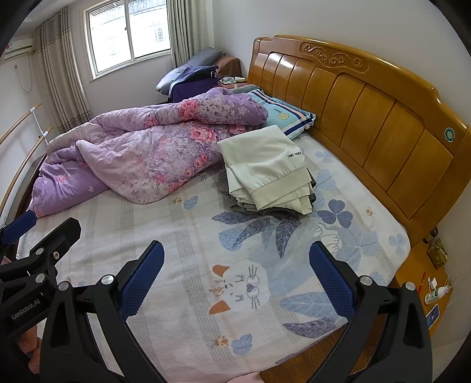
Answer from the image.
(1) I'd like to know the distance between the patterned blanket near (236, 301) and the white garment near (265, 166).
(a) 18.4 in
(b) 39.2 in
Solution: a
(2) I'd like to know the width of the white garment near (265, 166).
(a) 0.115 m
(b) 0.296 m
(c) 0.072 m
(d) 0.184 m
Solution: b
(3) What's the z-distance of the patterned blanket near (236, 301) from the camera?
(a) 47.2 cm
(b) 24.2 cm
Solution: a
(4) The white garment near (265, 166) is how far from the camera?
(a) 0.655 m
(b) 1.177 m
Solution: a
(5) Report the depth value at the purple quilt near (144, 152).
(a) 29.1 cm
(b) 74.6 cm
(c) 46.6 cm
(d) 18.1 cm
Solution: b
